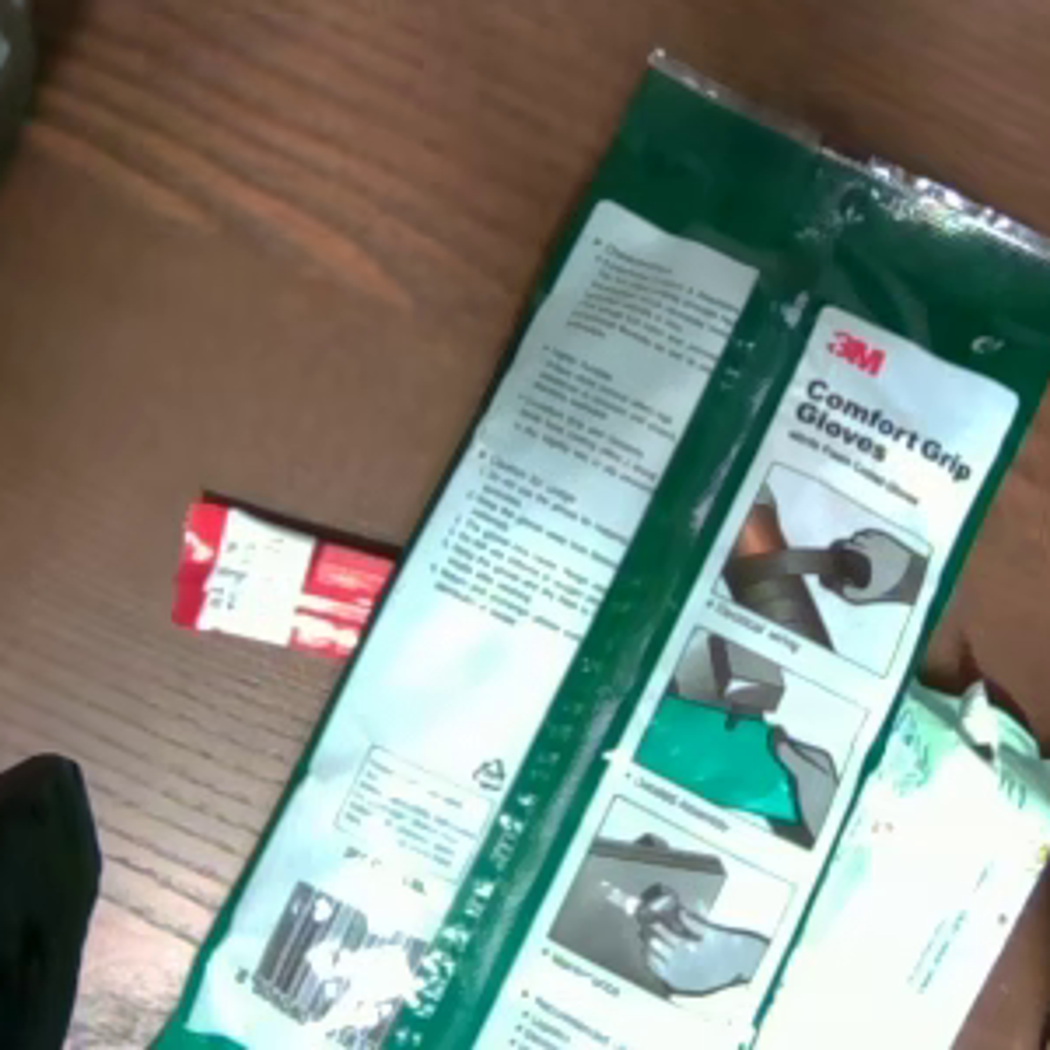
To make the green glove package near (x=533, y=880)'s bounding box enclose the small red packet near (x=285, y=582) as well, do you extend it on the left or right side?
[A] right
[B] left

B

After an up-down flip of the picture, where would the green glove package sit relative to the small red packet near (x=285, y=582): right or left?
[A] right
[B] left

A

